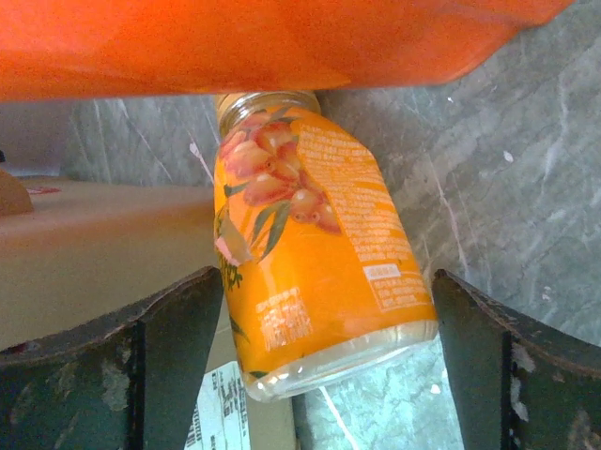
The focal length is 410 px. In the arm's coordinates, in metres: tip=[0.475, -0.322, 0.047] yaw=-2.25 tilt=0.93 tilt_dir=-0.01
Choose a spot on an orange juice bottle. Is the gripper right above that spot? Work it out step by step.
Orange juice bottle: pixel (331, 309)
Spot straight below the gripper: (327, 275)
Gap right in the image ≈ 0.027 m
Gap up in the image ≈ 0.004 m
Image right, in the arm's axes = (cos(yaw), sin(yaw)) = (cos(-2.25), sin(-2.25)) = (-0.628, -0.778)
Image up, in the arm's axes = (-sin(yaw), cos(yaw)) = (0.778, -0.628)
Move = gap right × image right + gap up × image up = 0.027 × (-0.628, -0.778) + 0.004 × (0.778, -0.628) = (-0.014, -0.024) m
Goal = tip + move = (0.475, -0.322) + (-0.014, -0.024) = (0.461, -0.346) m
Distance to move = √((-0.014)² + (-0.024)²) = 0.028 m
Lined up (within 0.02 m)? 0.028 ≥ 0.02, so no
